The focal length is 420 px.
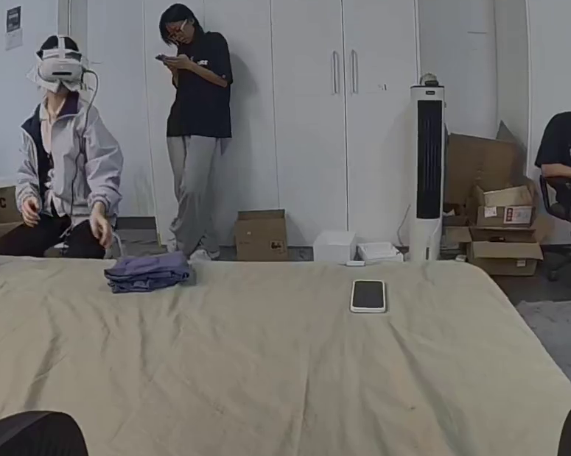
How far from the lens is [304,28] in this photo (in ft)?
7.871

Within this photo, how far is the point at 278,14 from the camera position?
240.4 centimetres

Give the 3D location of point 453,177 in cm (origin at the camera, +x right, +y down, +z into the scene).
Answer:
(105.0, -31.4, 247.1)

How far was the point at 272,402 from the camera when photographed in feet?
1.980

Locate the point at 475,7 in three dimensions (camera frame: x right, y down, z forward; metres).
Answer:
(1.457, -1.719, 2.737)

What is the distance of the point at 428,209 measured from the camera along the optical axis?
2227 millimetres

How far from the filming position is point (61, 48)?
138.2 centimetres

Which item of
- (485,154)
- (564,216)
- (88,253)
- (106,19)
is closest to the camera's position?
(88,253)

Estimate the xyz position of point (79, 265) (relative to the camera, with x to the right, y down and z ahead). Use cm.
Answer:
(-64.8, 12.1, 121.8)

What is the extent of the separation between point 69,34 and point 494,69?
3.460 meters

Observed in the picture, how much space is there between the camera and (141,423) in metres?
0.559

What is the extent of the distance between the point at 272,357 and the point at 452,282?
0.506 metres

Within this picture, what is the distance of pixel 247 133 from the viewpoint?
8.665ft

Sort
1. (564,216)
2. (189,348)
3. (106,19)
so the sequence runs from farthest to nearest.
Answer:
(106,19)
(564,216)
(189,348)

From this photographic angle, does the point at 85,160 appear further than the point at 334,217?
No

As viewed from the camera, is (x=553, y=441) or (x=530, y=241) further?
(x=530, y=241)

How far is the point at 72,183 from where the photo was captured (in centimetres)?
153.1

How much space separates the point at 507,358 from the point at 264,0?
2.474m

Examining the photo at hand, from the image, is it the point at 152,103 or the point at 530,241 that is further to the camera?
the point at 152,103

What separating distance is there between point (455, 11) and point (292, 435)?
10.674 feet

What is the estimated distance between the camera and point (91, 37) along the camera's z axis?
3074mm

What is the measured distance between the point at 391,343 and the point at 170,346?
1.368 feet

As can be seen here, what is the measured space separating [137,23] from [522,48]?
2860mm
